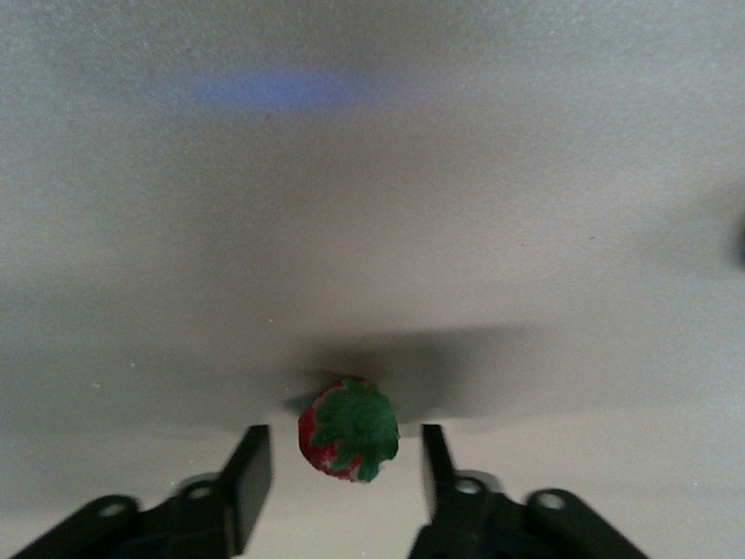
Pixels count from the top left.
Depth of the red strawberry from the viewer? Roughly 13.8 centimeters.
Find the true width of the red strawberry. Roughly 3.1 centimeters.
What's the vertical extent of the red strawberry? Roughly 2.8 centimeters.
